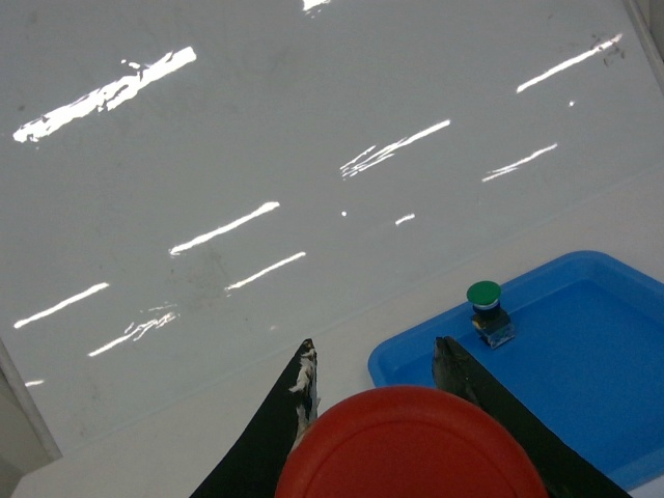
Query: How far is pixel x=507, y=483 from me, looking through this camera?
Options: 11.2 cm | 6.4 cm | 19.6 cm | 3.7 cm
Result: 6.4 cm
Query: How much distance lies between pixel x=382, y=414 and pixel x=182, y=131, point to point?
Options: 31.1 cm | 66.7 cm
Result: 66.7 cm
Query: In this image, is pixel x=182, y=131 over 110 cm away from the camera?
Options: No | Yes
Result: No
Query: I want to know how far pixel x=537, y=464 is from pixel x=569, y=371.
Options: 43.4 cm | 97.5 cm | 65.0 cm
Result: 43.4 cm
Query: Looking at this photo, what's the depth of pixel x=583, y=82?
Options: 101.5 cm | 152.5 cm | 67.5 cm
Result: 67.5 cm
